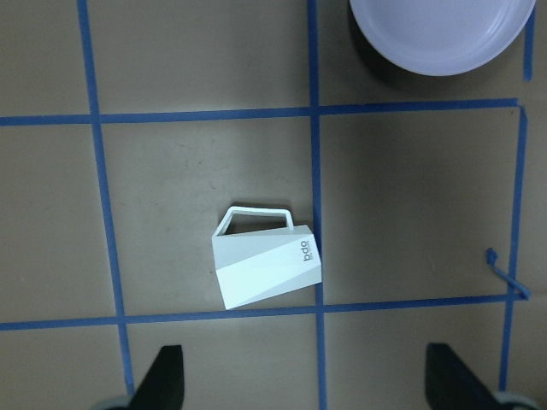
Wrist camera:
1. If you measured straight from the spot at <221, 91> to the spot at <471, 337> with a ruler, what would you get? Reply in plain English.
Around 43.1 centimetres.
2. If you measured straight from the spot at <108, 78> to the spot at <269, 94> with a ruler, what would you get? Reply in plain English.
Around 17.2 centimetres.
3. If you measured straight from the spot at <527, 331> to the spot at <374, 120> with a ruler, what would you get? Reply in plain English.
Around 34.0 centimetres.
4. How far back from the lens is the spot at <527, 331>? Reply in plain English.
The camera is 50.6 centimetres from the spot at <527, 331>.
